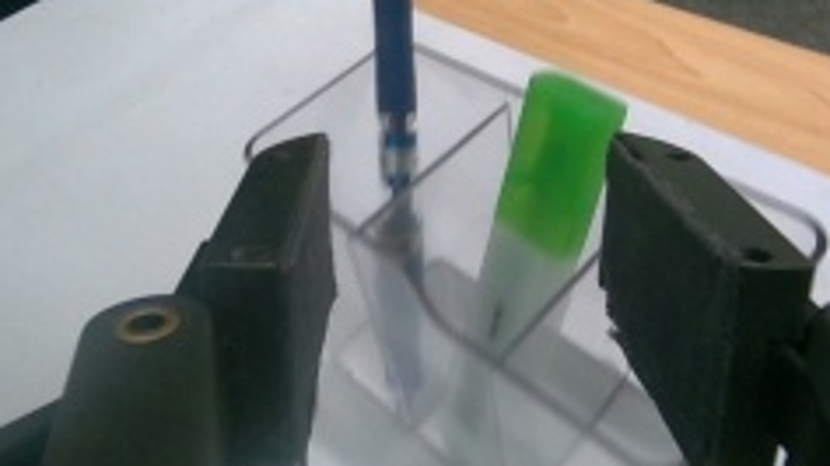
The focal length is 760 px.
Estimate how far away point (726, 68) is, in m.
0.38
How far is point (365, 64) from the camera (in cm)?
22.3
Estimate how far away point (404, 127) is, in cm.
22.0
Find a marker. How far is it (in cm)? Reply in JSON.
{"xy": [562, 162], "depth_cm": 18.0}
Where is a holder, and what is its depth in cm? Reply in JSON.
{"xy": [572, 436], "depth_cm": 14.9}
